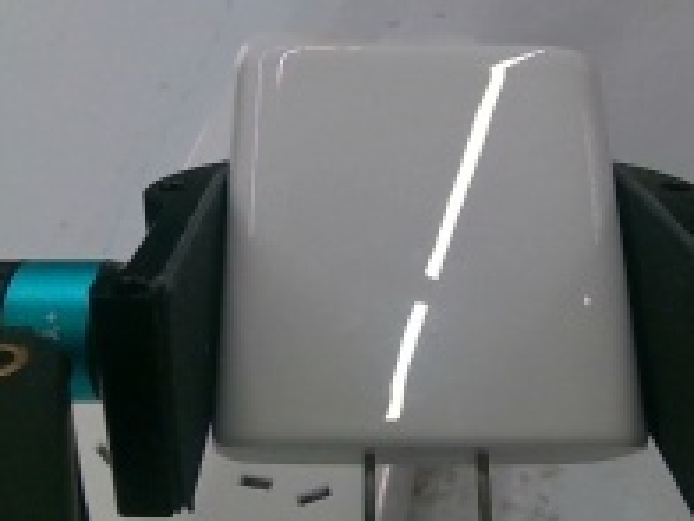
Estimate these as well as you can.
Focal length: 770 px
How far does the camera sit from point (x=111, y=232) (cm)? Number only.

27.4

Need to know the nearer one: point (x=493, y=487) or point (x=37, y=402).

point (x=37, y=402)

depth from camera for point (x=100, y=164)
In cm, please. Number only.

29.7

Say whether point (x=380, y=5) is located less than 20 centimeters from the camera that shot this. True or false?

false

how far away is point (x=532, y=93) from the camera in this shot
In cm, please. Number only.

8.6

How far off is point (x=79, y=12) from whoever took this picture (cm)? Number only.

36.4

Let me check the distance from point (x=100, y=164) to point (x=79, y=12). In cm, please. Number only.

11.1

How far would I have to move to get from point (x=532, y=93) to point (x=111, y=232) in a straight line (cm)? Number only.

21.6

